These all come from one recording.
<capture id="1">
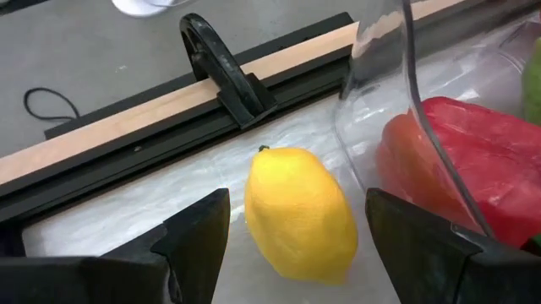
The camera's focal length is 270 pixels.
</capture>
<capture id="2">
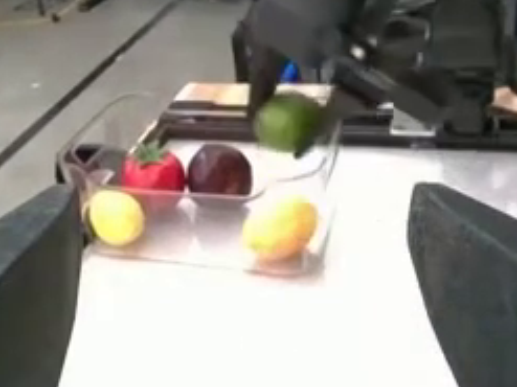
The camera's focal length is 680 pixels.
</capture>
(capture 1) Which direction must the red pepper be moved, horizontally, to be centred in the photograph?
left
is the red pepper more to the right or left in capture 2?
left
